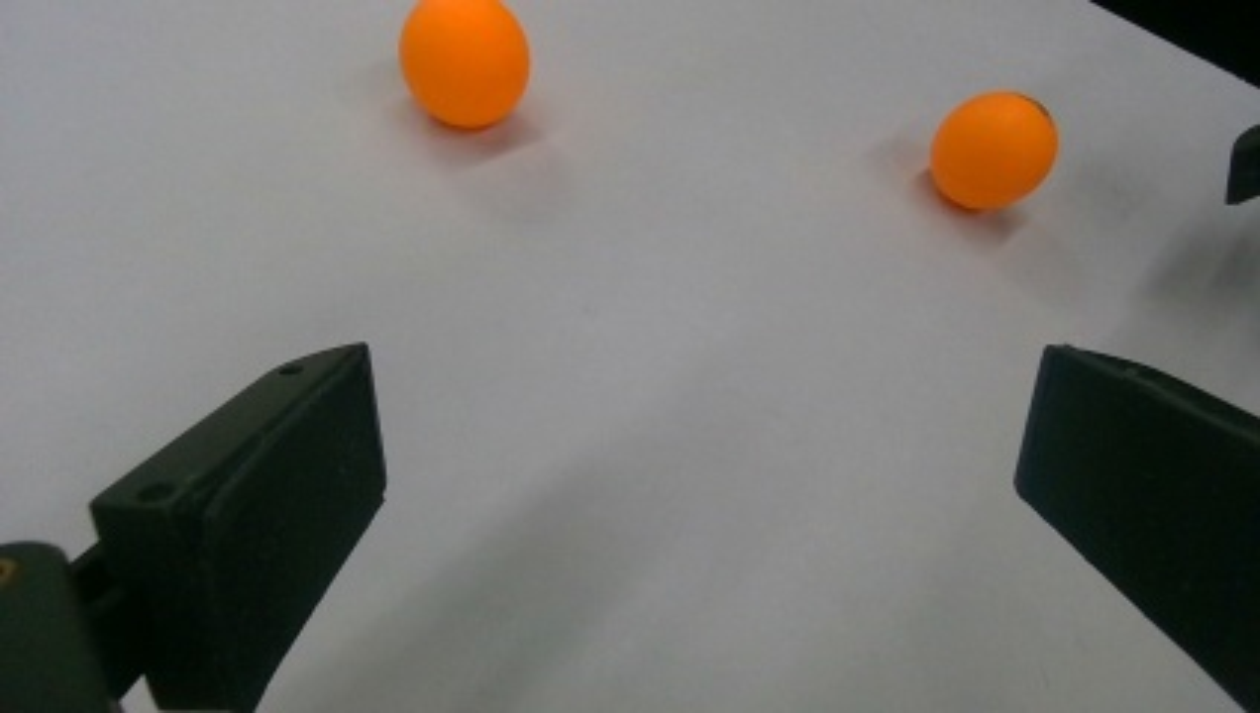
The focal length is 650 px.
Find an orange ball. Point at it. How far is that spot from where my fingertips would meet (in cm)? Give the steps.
Where the fingertips would meet: pixel (687, 368), depth ≈ 11.2 cm
Orange ball: pixel (462, 43), depth ≈ 18.9 cm
Forward = object depth − fingertip depth = 18.9 − 11.2 = 7.7 cm
Right of the fingertips ≈ -5.9 cm
Down from the fingertips ≈ -9.4 cm
Straight-line distance = √(forward² + right² + down²) = √(7.7² + (-5.9)² + (-9.4)²) = 13.5 cm
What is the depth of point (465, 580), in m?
0.14
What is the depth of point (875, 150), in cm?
25.3
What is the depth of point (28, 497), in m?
0.13
